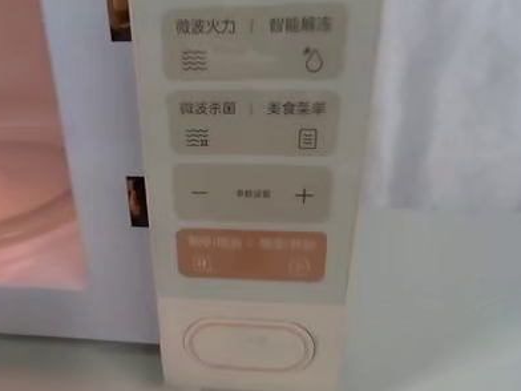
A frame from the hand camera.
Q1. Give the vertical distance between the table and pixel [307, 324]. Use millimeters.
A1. 56 millimetres.

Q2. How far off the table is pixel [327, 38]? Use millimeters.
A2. 170 millimetres.

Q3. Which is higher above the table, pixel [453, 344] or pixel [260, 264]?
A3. Pixel [260, 264].

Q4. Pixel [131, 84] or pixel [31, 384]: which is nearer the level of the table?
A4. Pixel [31, 384].

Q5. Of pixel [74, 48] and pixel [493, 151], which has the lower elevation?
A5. Pixel [493, 151].

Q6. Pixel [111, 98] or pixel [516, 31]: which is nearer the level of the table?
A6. Pixel [516, 31].

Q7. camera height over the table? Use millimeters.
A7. 199 millimetres.

